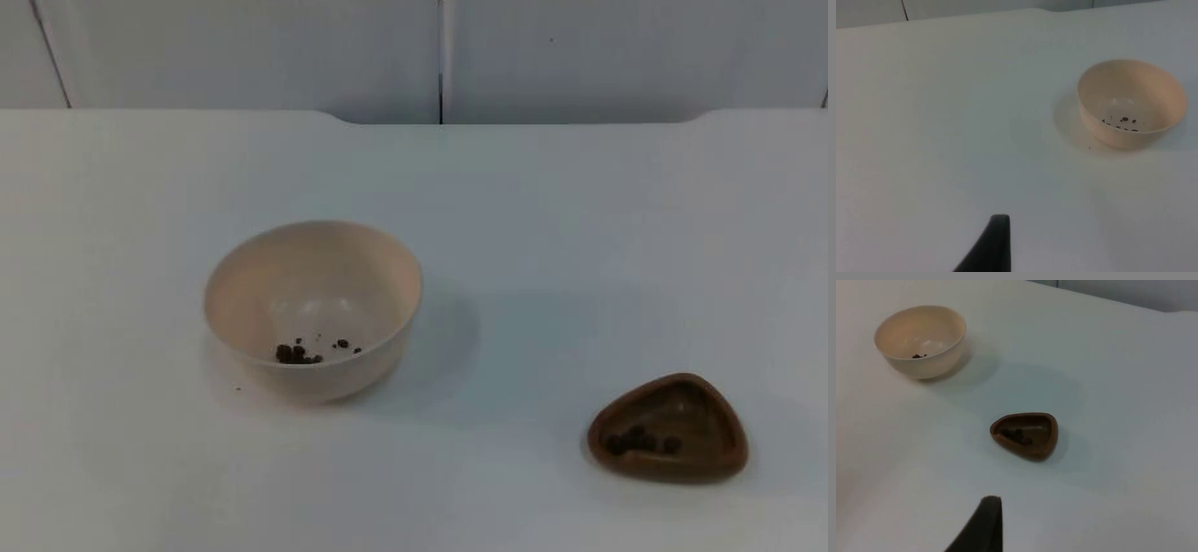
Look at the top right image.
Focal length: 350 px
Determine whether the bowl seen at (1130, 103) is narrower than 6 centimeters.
No.

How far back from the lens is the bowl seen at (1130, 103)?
About 55.1 centimeters.

